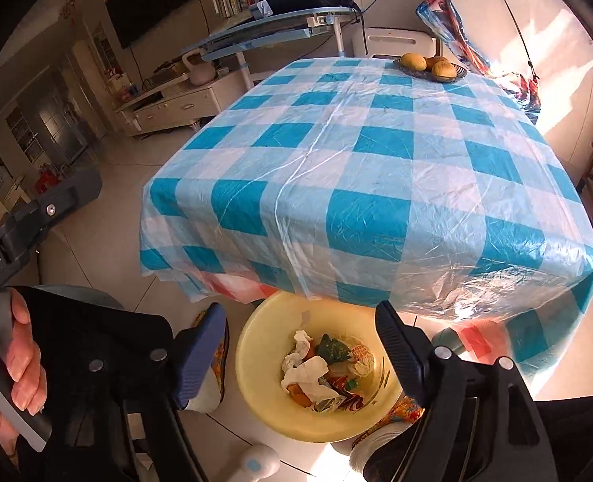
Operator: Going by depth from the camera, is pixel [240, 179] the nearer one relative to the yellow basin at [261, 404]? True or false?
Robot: True.
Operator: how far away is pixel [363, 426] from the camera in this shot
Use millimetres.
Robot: 203 millimetres from the camera.
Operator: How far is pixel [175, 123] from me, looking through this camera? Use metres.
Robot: Roughly 1.452 metres from the viewpoint.
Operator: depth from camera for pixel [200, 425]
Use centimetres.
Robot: The depth is 41.6 centimetres.
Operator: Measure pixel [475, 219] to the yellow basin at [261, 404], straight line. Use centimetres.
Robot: The distance is about 30.5 centimetres.
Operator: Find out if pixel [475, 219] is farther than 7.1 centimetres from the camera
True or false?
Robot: True.
